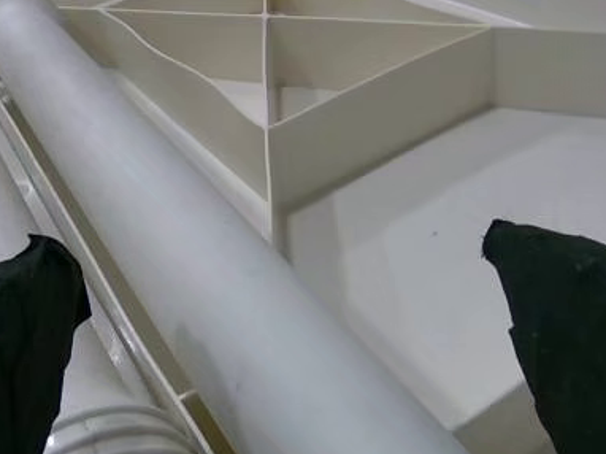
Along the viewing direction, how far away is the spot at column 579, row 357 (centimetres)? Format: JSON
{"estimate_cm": 8.1}
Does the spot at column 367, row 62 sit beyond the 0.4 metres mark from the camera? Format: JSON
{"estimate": false}
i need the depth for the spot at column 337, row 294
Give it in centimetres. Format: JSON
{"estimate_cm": 17.8}
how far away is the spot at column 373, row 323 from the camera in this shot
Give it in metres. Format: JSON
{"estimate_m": 0.168}
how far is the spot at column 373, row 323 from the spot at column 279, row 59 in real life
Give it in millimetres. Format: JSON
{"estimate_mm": 143}
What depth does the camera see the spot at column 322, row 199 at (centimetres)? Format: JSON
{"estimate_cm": 21.2}
